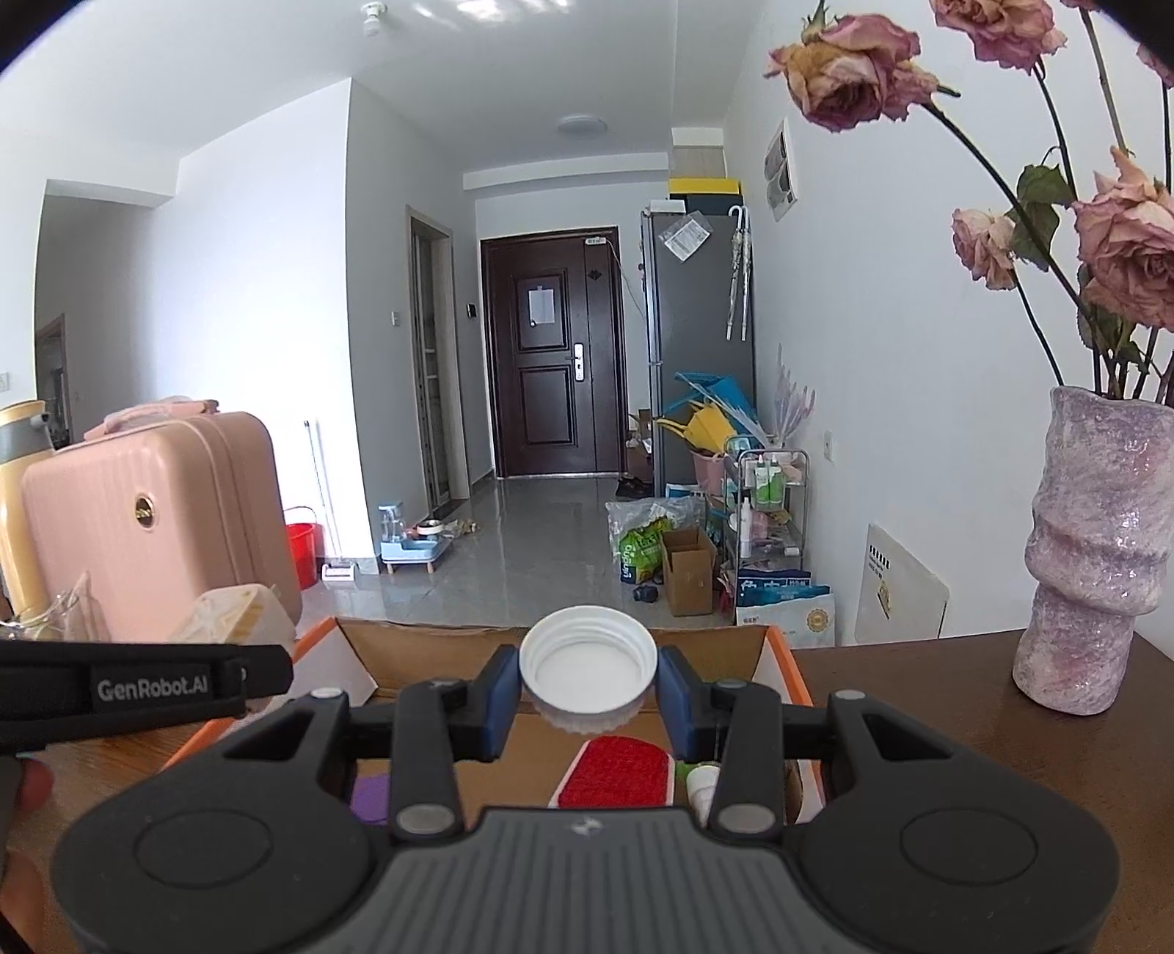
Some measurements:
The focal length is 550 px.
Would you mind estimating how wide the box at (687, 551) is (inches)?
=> 7.6
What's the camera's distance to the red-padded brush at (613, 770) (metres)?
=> 0.254
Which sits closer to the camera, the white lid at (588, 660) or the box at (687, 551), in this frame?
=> white lid
